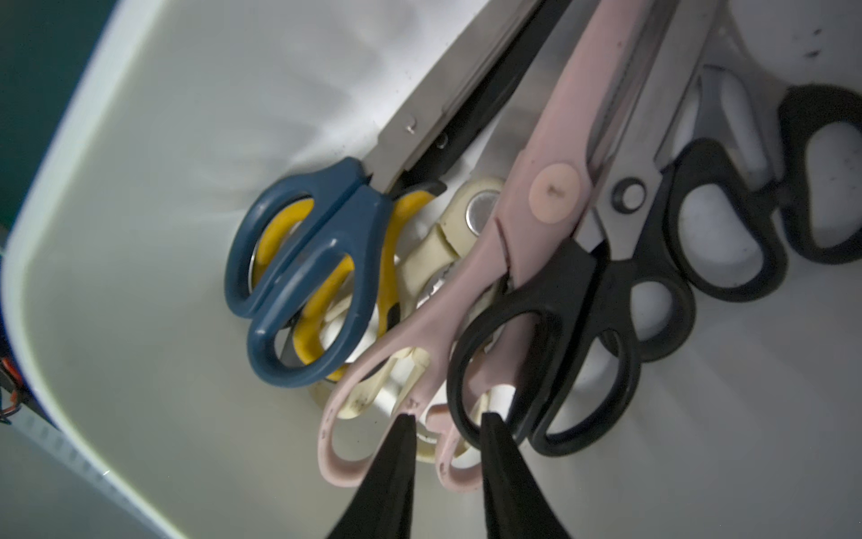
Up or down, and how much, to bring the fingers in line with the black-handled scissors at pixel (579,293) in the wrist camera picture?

up by 4.1 centimetres

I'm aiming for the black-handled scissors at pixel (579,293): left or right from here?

right

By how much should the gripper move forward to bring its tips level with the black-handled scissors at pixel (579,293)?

1.6 centimetres

